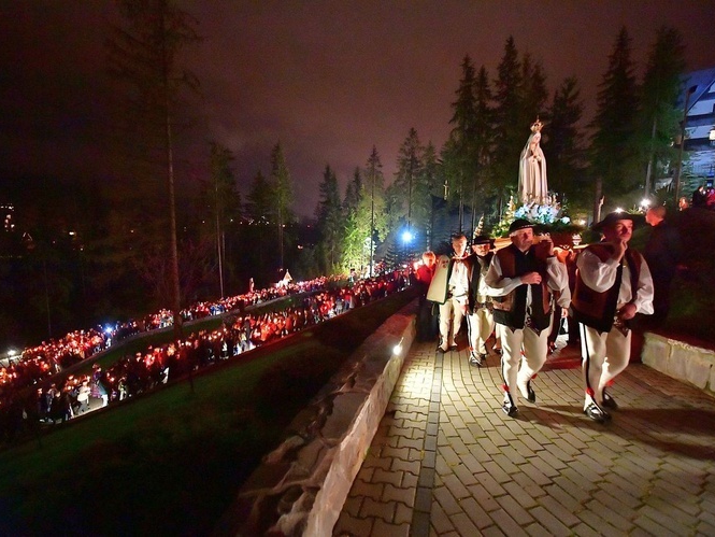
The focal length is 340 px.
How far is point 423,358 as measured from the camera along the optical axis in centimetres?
658

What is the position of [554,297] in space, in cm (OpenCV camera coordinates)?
(257, 38, 459)

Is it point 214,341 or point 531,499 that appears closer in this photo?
point 531,499

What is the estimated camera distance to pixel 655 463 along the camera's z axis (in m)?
3.42

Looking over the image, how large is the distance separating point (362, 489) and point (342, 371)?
152cm

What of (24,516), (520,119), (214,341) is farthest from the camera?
(520,119)

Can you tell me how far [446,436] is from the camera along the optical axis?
3911 mm

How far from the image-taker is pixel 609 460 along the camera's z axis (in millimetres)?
3487

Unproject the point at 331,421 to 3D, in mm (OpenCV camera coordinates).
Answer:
(-236, 1371, 3078)

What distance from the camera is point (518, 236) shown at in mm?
4377

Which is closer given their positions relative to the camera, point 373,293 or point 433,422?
point 433,422

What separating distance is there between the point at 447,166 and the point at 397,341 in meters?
44.9

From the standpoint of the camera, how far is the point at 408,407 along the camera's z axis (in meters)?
4.61

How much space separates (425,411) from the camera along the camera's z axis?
4482 millimetres

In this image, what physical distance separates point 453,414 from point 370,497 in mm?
1841

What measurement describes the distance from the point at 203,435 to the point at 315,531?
4148mm

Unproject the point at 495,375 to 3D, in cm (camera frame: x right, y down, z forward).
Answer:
(223, 173, 566)

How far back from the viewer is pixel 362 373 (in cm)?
418

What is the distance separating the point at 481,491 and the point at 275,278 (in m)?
47.4

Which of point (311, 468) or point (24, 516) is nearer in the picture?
point (311, 468)

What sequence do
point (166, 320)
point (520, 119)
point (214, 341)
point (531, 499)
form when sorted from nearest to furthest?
point (531, 499) → point (214, 341) → point (166, 320) → point (520, 119)

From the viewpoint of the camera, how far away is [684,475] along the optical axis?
3248mm

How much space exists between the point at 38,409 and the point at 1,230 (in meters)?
32.9
